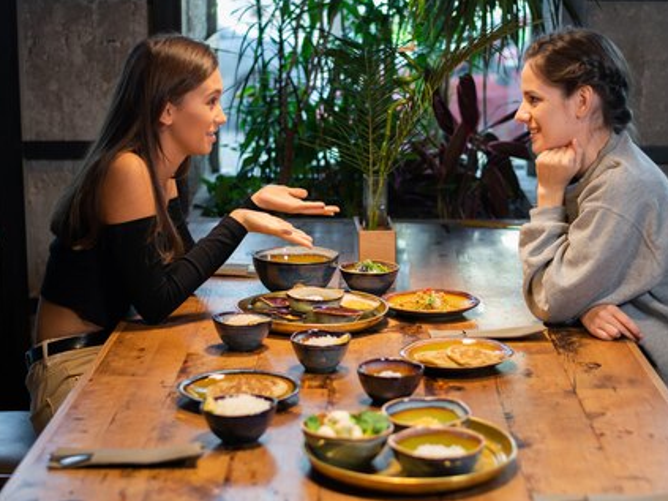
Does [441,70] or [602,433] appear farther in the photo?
[441,70]

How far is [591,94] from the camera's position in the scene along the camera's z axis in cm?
273

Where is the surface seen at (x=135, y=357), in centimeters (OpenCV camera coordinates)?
(-37, 20, 248)

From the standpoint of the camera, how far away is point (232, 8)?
17.5 ft

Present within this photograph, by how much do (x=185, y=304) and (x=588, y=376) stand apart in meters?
0.99

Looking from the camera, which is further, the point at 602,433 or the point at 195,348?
the point at 195,348

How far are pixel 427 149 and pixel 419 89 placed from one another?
5.73ft

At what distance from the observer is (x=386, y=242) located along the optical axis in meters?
3.14

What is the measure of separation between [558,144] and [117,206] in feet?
3.05

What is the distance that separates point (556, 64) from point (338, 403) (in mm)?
963

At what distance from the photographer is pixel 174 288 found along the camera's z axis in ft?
9.02

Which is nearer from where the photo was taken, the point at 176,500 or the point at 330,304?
the point at 176,500

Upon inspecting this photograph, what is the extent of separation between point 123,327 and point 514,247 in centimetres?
133

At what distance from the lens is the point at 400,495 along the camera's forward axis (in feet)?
5.83

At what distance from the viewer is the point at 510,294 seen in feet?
9.95

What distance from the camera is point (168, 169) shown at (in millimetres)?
3028

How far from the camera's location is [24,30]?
4.44 meters

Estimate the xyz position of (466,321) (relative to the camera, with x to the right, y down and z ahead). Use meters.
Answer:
(0.28, 0.15, 2.76)

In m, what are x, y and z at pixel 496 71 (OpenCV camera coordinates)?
(0.68, -0.75, 5.52)

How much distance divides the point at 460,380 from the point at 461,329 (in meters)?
0.37

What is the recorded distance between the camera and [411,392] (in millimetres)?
2165

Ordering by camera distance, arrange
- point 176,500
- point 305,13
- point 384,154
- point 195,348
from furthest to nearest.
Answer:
point 305,13 > point 384,154 > point 195,348 > point 176,500

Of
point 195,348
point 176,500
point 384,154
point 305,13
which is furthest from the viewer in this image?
point 305,13
